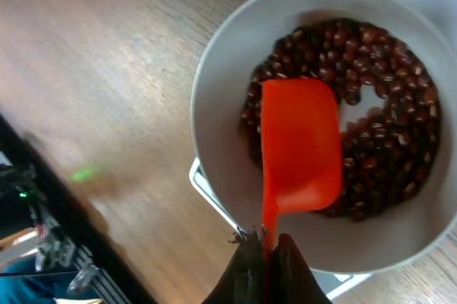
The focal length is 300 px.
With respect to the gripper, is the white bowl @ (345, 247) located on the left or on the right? Right.
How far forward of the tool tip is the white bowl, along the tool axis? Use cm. 3.3 centimeters.
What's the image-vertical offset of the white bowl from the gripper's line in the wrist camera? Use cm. 3.3 centimeters down.
